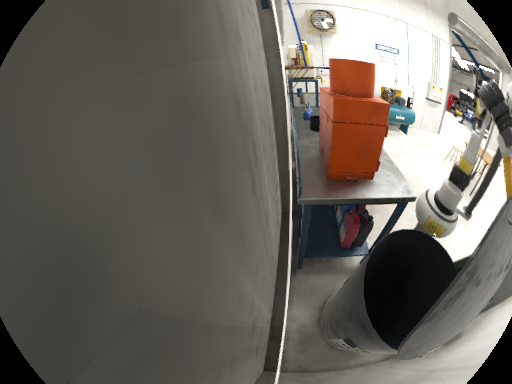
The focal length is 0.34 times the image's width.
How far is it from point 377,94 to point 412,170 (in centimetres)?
231.2

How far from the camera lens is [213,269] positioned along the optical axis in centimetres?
25.1

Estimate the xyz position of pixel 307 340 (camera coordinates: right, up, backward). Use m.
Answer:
(0.386, -1.112, -0.904)

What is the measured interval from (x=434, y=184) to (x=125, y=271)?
3.440 m

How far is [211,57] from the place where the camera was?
226 mm

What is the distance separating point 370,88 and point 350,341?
1.175 meters

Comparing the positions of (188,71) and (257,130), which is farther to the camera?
(257,130)

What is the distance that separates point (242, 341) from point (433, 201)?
1114 millimetres

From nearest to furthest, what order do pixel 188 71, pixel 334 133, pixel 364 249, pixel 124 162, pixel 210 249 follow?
pixel 124 162 → pixel 188 71 → pixel 210 249 → pixel 334 133 → pixel 364 249

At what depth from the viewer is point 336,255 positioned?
1.190 m

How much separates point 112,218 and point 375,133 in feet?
2.925

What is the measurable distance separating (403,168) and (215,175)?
10.396 ft

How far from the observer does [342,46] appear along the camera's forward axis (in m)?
2.494

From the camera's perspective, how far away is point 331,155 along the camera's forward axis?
754 millimetres

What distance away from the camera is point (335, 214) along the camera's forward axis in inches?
58.57

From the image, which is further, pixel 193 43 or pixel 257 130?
pixel 257 130

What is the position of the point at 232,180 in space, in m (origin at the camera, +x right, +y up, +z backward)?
(-0.048, 0.024, -0.351)

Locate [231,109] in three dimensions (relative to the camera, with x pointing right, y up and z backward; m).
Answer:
(-0.053, 0.177, -0.337)

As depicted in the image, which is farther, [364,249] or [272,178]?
[364,249]

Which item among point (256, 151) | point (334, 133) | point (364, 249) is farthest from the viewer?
point (364, 249)

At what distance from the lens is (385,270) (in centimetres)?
83.4

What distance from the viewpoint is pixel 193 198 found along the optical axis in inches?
8.14

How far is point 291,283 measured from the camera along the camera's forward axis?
1296 mm
